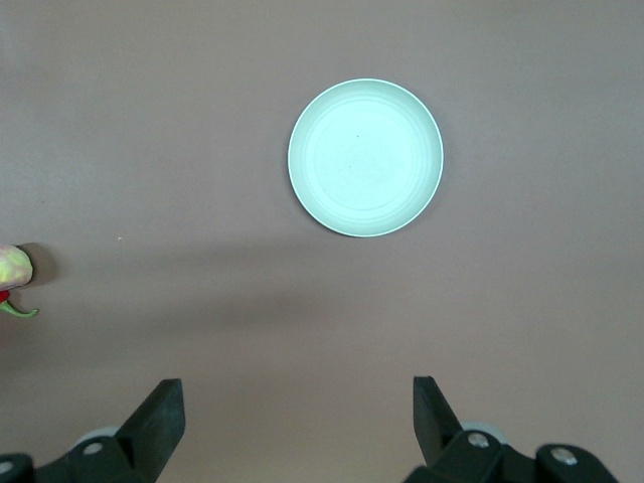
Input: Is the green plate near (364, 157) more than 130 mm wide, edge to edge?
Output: Yes.
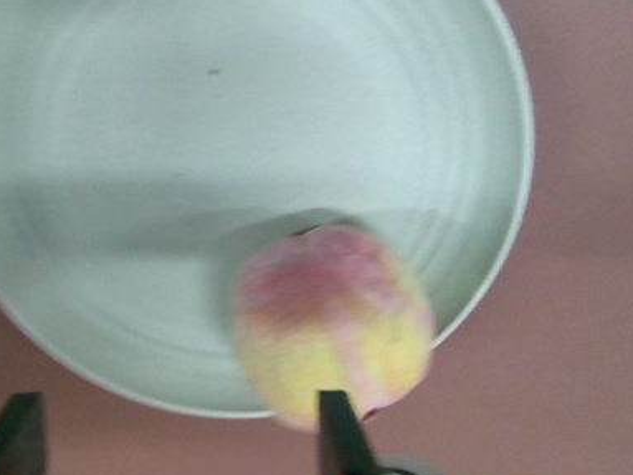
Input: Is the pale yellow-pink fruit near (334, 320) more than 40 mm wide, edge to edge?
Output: Yes.
